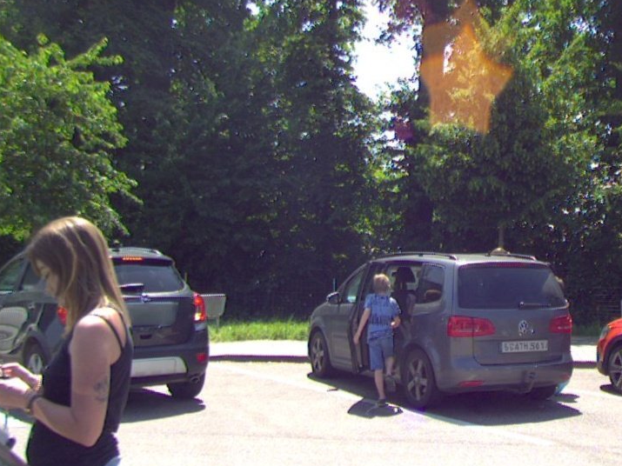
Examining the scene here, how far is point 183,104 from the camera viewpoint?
2772cm

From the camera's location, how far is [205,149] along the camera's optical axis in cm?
2726

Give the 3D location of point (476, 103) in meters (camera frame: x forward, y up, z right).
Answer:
(19.01, 2.77, 3.69)

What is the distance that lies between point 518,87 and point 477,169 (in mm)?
2010

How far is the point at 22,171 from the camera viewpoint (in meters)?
18.9

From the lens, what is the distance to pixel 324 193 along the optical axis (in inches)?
1094

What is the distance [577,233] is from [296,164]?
925 cm

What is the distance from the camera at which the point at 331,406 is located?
8.99 meters

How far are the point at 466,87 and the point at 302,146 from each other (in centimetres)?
1053

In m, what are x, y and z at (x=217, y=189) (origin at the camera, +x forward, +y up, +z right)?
(26.62, 1.25, -2.77)

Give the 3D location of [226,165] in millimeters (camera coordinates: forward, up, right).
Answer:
(27859, 2053, -2591)

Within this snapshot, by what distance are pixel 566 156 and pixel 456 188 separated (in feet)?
7.85

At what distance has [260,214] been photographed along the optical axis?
109 feet

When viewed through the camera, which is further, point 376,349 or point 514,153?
point 514,153

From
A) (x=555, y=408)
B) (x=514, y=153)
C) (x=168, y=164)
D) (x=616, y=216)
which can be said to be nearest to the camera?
(x=555, y=408)

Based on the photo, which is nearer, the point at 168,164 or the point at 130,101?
the point at 168,164

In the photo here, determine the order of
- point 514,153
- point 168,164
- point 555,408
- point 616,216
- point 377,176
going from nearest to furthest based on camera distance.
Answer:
point 555,408
point 514,153
point 616,216
point 168,164
point 377,176

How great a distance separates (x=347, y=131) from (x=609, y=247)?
1011 cm

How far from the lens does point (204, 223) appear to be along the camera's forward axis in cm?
2768

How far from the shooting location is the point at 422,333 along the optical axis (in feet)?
30.2

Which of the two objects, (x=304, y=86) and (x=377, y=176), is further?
(x=377, y=176)

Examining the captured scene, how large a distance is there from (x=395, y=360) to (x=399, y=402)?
0.44 m

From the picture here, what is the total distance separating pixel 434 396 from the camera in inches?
348
